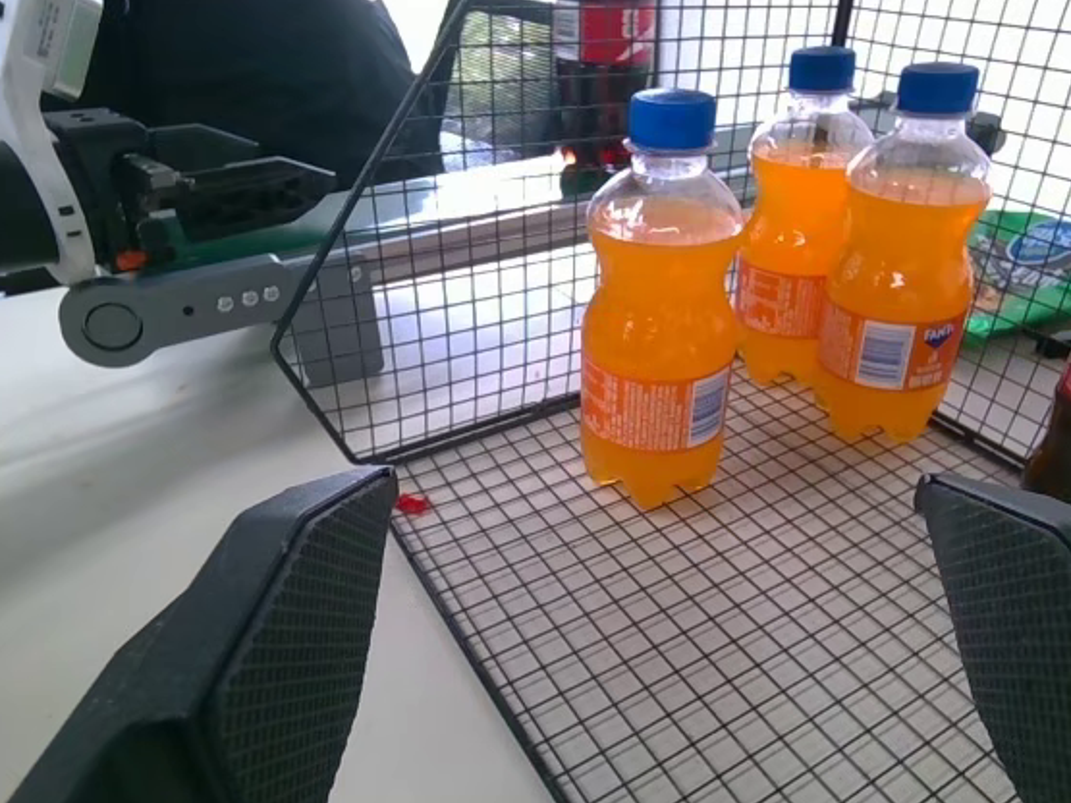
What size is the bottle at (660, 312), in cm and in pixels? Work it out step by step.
Actual size ≈ 16.0 cm
Opposite edges: (651, 506), (672, 90)
Size in the image = √((672 - 651)² + (506 - 90)²) = 417 px
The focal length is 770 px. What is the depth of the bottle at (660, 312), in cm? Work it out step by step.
Depth = focal length · actual size / size in the image = 770 · 16.0 / 417 = 29.5 cm
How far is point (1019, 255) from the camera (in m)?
0.534
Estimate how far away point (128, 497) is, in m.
0.346
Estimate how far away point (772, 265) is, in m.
0.366
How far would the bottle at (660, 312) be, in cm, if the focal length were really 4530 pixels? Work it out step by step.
Depth = focal length · actual size / size in the image = 4530 · 16.0 / 417 = 173.8 cm
